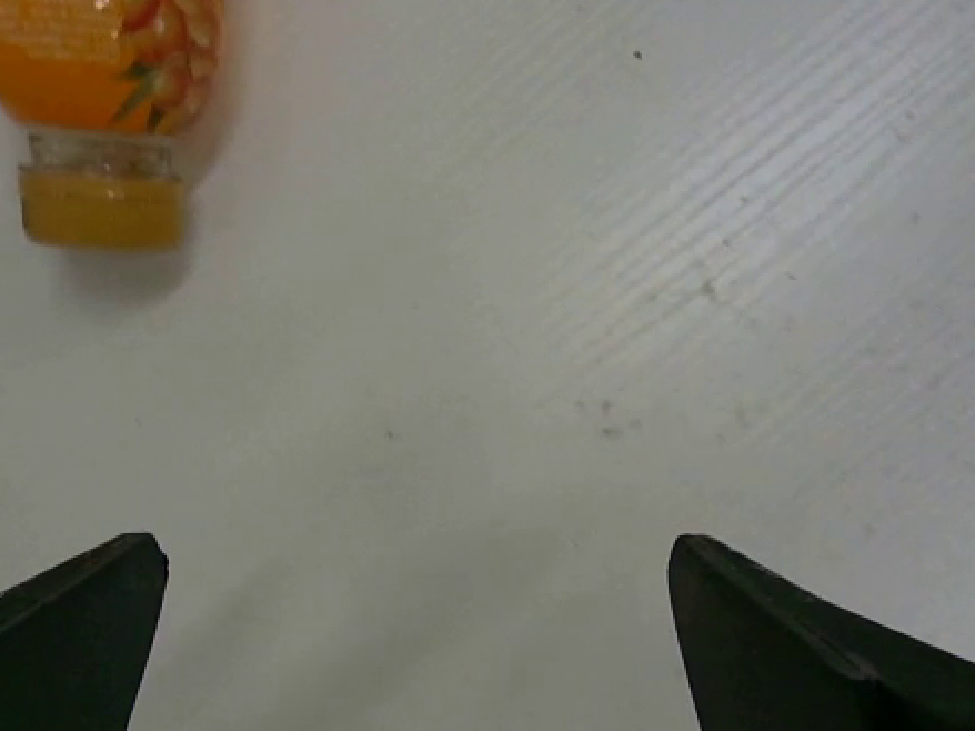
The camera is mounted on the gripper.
Input: Is the orange bottle at (x=112, y=29) to the gripper's left or to its right?
Output: left
Input: Give the along-axis distance from the fingertip plane to the orange bottle at (x=112, y=29). Use cm. Digits only.
Output: 12
